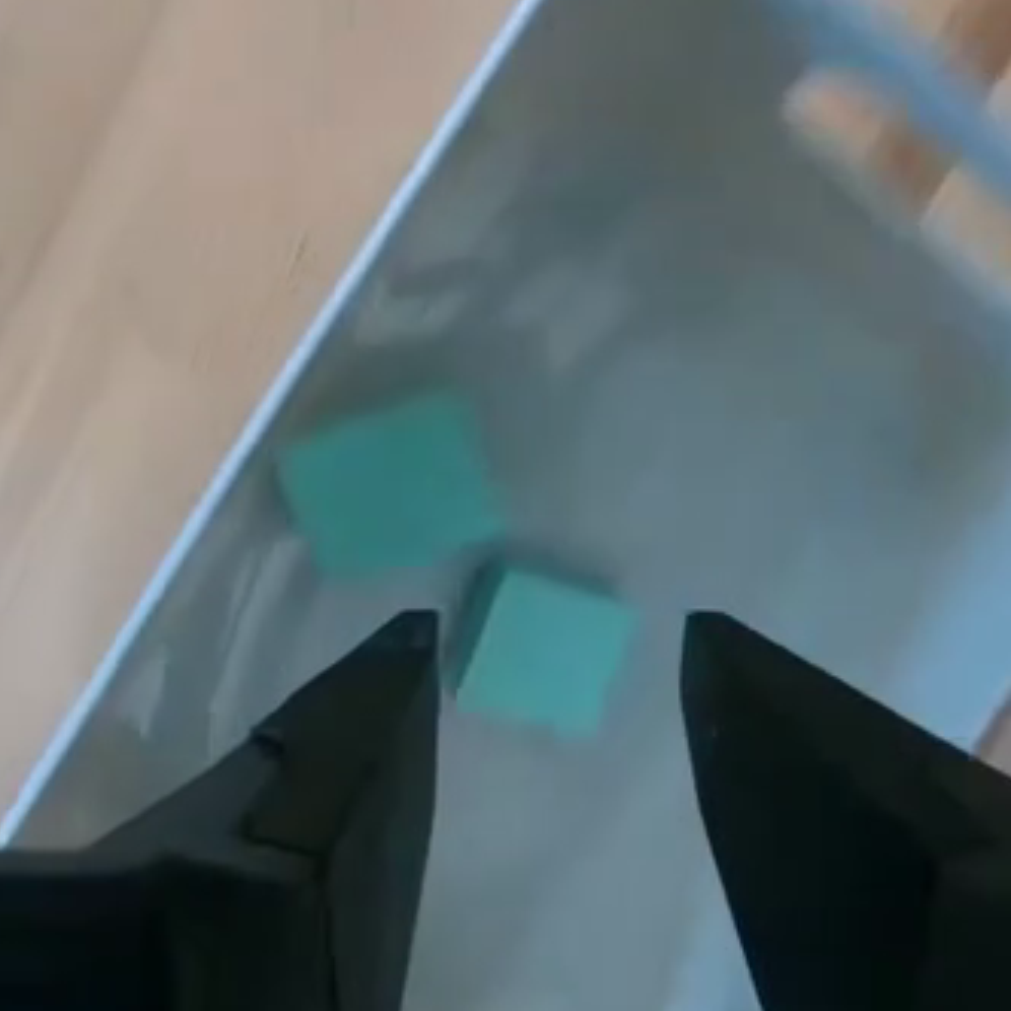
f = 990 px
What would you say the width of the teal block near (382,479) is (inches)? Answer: 1.4 inches
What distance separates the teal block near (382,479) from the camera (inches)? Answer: 7.3 inches
